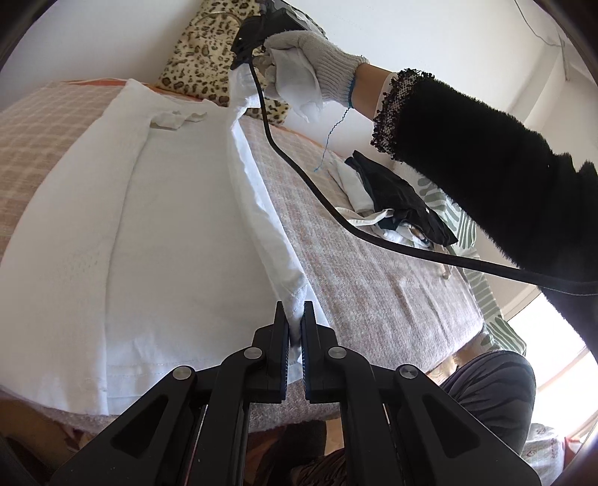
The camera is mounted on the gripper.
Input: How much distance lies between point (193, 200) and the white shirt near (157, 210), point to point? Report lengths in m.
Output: approx. 0.035m
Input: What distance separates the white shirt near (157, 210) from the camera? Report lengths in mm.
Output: approx. 149mm
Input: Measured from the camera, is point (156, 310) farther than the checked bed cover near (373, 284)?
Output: no
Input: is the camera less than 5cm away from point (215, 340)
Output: no
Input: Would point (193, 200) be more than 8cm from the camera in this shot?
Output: yes
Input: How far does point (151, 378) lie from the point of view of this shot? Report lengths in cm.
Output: approx. 7.9cm
